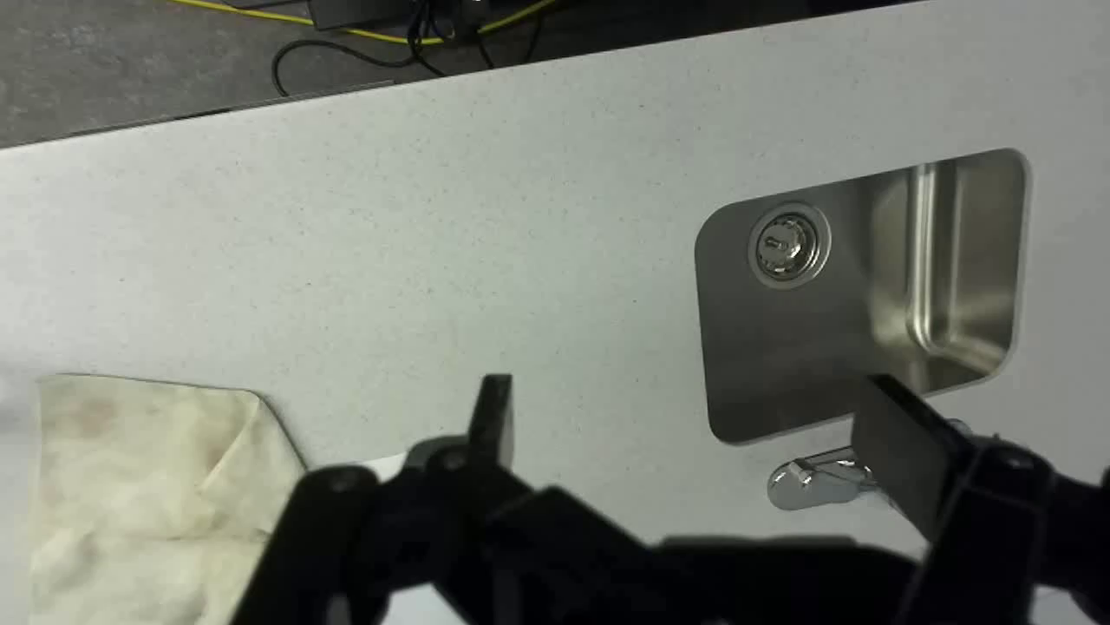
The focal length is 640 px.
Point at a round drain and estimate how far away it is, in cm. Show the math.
Location: (792, 235)
Opposite edges: (789, 202), (789, 288)
Span in pixels = 288 - 202 = 86 px
Physical span ≈ 10.9 cm
Distance = focal length × physical span / span in pixels = 640 × 10.9 / 86 = 81.1 cm
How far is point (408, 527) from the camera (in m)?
0.112
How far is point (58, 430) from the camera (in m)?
0.546
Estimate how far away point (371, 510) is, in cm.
10.5
